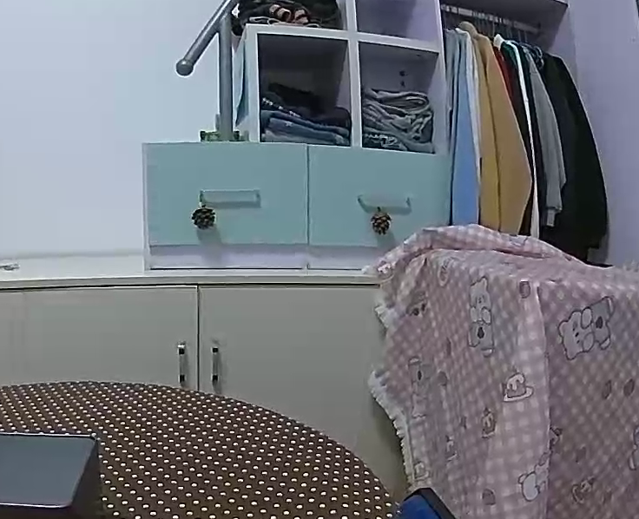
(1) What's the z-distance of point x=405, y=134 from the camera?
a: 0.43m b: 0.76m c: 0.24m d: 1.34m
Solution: d: 1.34m
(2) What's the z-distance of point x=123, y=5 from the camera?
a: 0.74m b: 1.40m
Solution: b: 1.40m
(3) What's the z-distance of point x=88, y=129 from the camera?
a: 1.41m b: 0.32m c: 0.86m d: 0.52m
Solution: a: 1.41m
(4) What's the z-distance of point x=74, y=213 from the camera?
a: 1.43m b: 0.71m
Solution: a: 1.43m
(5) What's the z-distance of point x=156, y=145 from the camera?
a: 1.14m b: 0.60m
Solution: a: 1.14m
